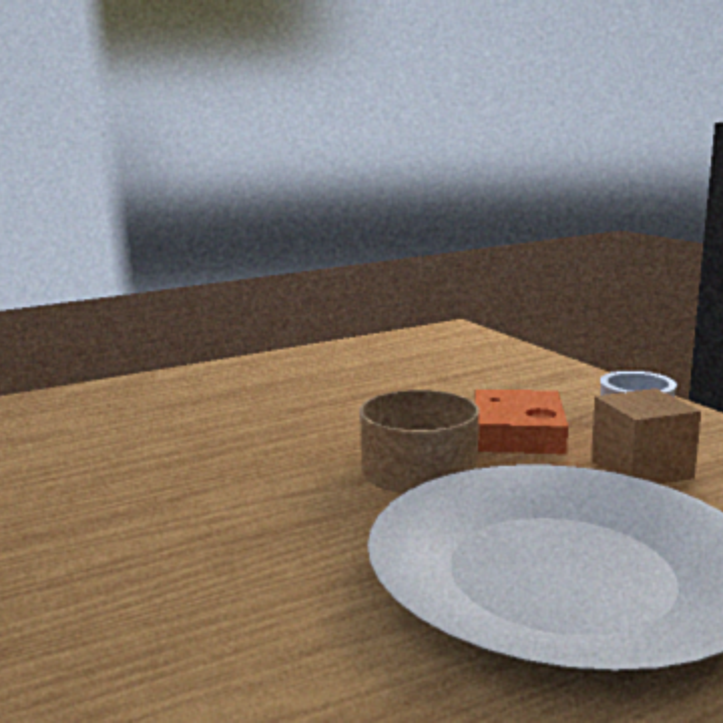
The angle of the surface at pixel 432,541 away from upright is 68 deg.
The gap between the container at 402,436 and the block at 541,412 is 1.0 cm.
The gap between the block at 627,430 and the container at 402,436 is 7.4 cm.
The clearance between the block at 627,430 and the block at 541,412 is 1.6 cm.
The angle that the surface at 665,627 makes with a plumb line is 69 deg.
